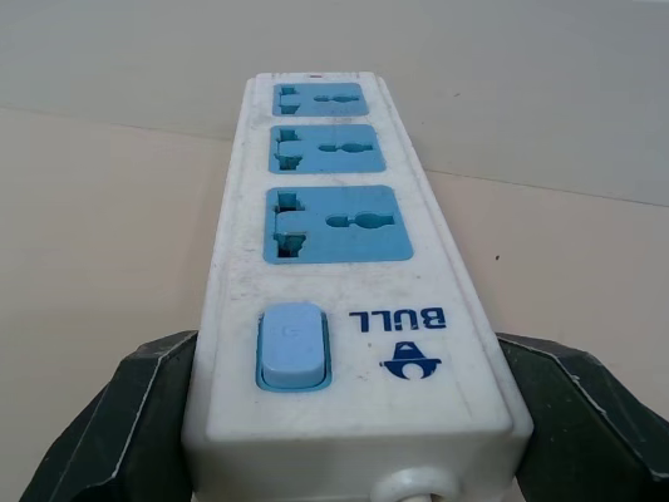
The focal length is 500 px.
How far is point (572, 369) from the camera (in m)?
0.072
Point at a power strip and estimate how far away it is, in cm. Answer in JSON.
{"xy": [354, 392], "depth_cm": 7.9}
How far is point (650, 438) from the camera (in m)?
0.062
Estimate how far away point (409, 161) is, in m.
0.138
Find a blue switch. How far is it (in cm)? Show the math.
Location: (293, 350)
Opposite edges: (259, 346), (326, 346)
Size in the image = 326 - 259 = 67 px
Physical size: about 1.1 cm
Depth = focal length * physical size / size in the image = 500 * 1.1 / 67 = 8.2 cm
